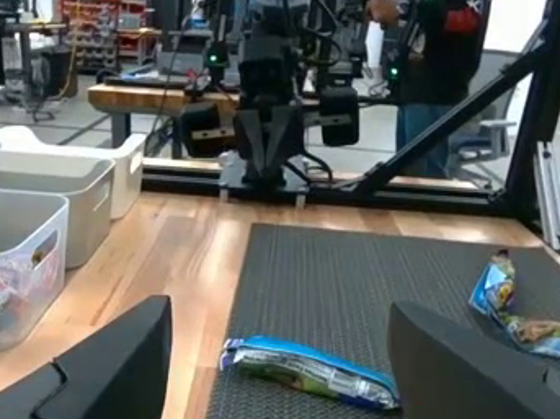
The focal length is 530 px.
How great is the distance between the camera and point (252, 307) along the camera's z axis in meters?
0.481

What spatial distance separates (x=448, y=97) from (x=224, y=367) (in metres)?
2.025

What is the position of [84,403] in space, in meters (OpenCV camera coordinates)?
(-0.024, 0.023, 0.061)

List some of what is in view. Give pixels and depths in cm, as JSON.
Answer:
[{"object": "blue bar", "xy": [309, 375], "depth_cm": 36.2}]

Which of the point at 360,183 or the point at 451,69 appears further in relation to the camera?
the point at 451,69

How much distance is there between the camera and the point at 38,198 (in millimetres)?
476

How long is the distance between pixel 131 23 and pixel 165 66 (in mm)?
2641

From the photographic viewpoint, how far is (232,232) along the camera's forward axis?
65.0 centimetres

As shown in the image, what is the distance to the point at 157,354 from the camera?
3.54 inches

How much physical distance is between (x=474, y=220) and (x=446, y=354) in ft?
2.370

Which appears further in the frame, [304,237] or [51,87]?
[51,87]

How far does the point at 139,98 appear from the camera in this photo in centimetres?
169.1

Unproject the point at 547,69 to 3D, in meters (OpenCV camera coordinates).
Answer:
(0.352, -0.184, 0.728)

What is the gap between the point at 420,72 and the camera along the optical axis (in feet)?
7.091

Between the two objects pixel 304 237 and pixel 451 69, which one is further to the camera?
pixel 451 69

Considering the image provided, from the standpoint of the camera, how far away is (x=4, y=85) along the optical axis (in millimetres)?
4447

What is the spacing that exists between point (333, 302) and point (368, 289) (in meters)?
0.050

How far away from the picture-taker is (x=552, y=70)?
2.387 ft
